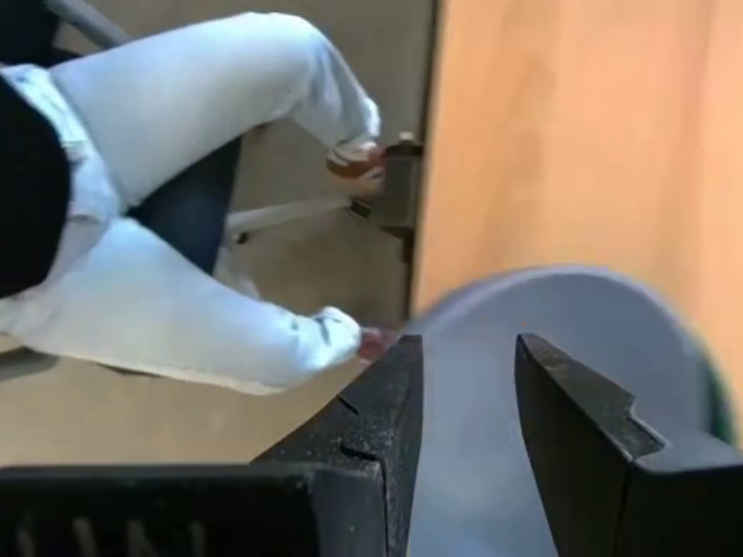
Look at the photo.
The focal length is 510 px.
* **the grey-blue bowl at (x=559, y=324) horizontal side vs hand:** right
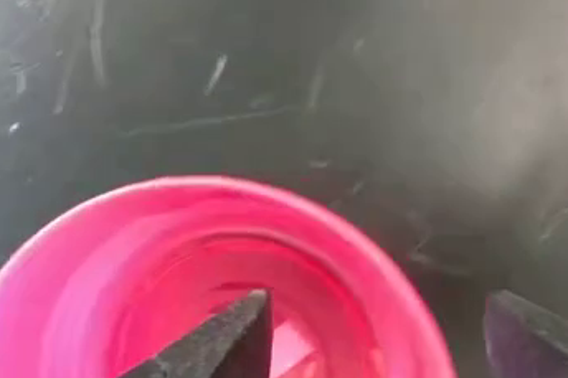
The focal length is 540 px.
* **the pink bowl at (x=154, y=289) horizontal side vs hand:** left
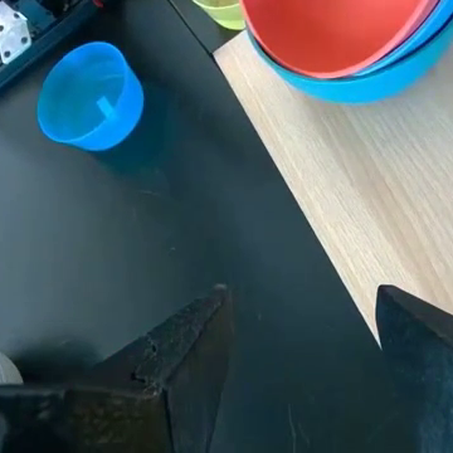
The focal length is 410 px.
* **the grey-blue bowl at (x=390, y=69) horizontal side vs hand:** right
